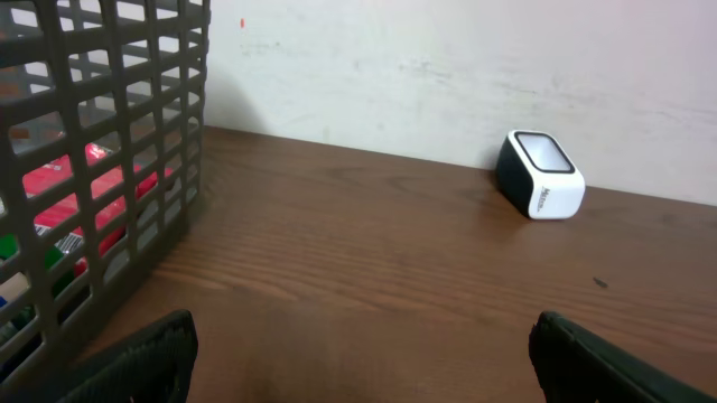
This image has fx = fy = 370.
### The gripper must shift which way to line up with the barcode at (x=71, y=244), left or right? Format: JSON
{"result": "left"}

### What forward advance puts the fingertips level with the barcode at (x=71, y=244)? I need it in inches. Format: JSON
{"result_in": 4.2}

